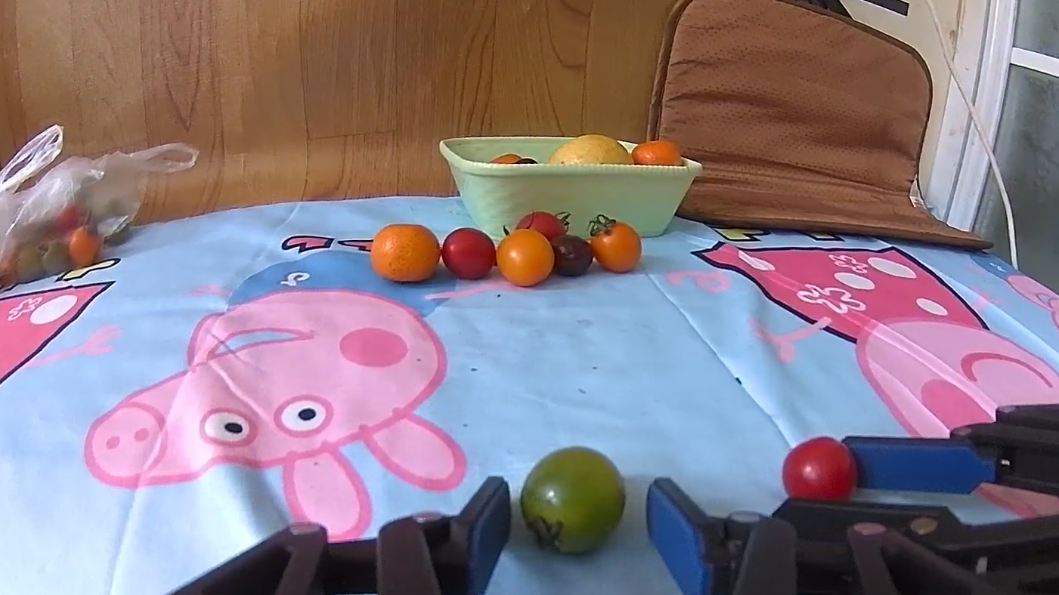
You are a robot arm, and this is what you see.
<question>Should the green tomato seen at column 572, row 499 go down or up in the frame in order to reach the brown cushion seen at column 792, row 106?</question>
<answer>up</answer>
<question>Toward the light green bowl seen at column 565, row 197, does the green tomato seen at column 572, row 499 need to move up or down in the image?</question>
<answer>up</answer>
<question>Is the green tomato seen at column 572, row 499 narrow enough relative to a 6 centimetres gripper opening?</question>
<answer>yes</answer>
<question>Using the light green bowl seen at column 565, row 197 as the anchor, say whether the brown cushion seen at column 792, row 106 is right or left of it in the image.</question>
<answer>right</answer>
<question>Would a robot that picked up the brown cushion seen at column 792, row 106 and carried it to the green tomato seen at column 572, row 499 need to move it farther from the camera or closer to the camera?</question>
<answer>closer</answer>
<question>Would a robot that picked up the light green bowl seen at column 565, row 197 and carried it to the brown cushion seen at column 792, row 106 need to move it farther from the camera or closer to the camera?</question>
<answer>farther</answer>
